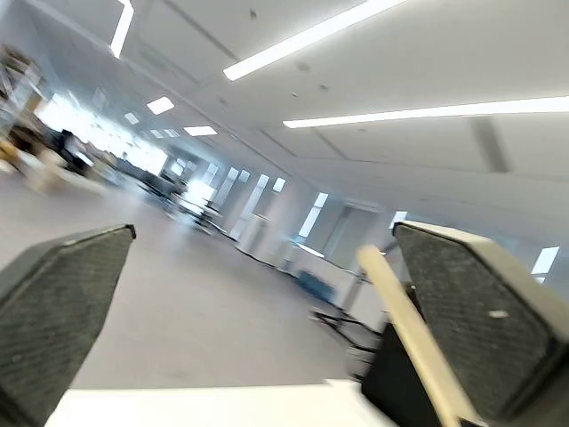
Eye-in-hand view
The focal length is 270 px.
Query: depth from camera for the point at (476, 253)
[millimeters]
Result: 61mm.
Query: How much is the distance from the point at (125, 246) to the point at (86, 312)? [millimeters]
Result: The distance is about 24mm.
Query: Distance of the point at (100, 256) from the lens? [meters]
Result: The point at (100, 256) sits about 0.076m away.
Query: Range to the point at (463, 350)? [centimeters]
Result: Looks like 6.5cm.
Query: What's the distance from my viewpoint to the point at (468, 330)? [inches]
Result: That's 2.5in.
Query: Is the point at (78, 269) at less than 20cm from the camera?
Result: Yes
